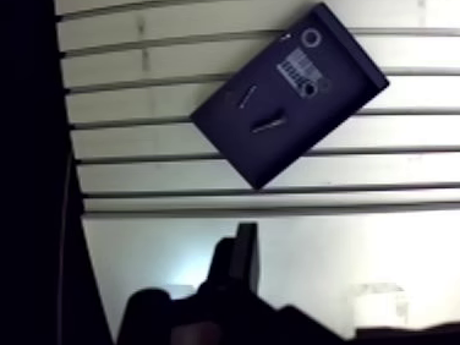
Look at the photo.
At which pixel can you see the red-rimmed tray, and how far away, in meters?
Not visible
Where in the image do you see the dark rectangular tray, and how far from the camera (in meters)?
346,63, 0.551 m
